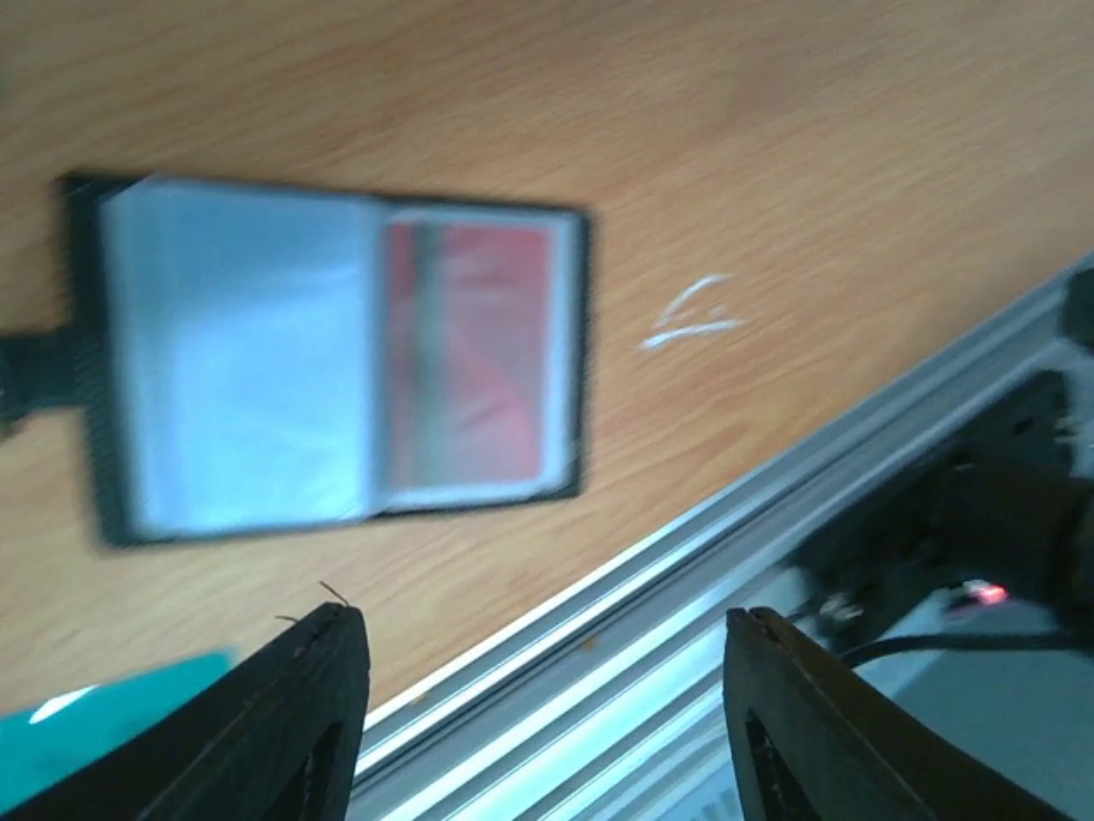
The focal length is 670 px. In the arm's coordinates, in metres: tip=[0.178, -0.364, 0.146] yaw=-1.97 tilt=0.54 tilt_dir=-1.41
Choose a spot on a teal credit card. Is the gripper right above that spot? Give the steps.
Teal credit card: pixel (52, 739)
Where the gripper would land: (363, 451)
Error right in the image ~ -0.090 m
Error up in the image ~ -0.080 m
Image right, in the arm's axes = (cos(yaw), sin(yaw)) = (cos(-1.97), sin(-1.97)) = (-0.389, -0.921)
Image up, in the arm's axes = (-sin(yaw), cos(yaw)) = (0.921, -0.389)
Move = error right * image right + error up * image up = -0.090 * (-0.389, -0.921) + (-0.080) * (0.921, -0.389) = (-0.039, 0.114) m
Target = tip + move = (0.178, -0.364) + (-0.039, 0.114) = (0.139, -0.250) m
Distance to move = sqrt((-0.039)**2 + 0.114**2) = 0.120 m
Lined up (within 0.02 m)? 0.120 >= 0.02, so no
